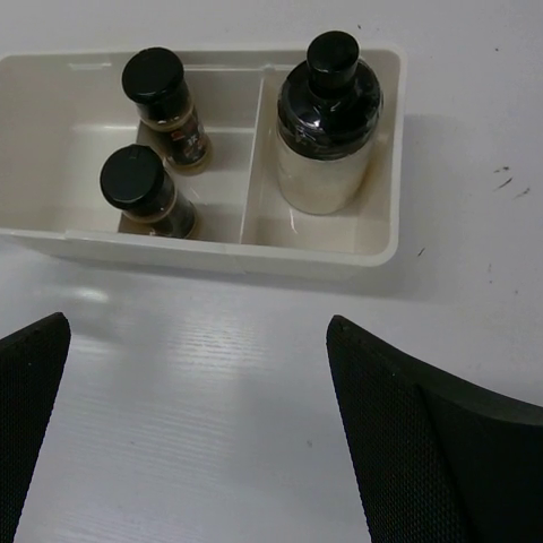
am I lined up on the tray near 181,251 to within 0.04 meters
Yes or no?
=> No
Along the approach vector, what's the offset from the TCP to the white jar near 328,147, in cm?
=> 13.1 centimeters
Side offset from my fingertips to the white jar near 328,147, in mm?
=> Right by 69 millimeters
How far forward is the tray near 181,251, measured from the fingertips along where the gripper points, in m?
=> 0.104 meters
